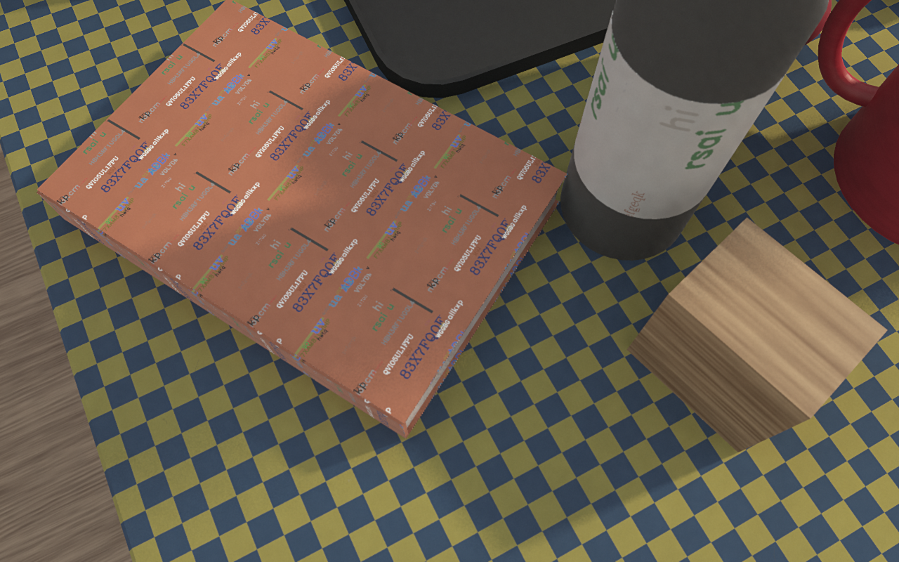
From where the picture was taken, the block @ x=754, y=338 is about two hundred forty-five millimetres away.
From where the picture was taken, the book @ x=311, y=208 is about three hundred eight millimetres away.
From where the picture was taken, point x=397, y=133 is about three hundred twenty-four millimetres away.
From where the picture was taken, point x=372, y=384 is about two hundred seventy-seven millimetres away.
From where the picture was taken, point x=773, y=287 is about two hundred fifty-three millimetres away.
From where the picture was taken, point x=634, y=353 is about three hundred six millimetres away.
